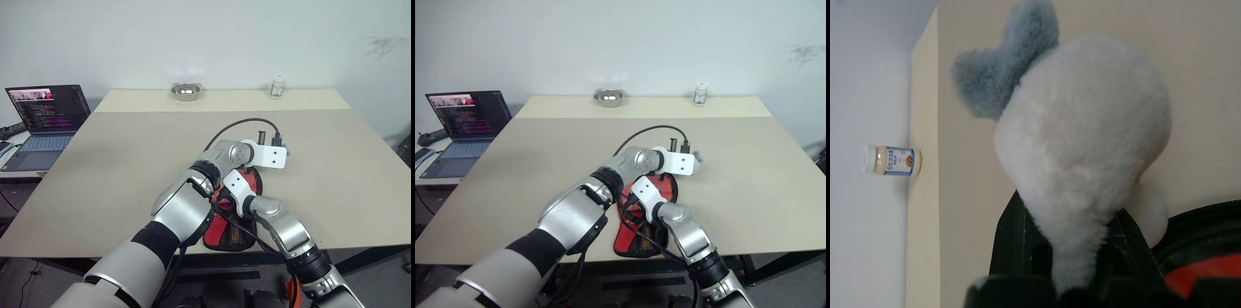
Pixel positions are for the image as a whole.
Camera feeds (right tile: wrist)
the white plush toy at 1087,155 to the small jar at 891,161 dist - 529 mm
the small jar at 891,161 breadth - 58 mm
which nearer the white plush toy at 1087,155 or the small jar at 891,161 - the white plush toy
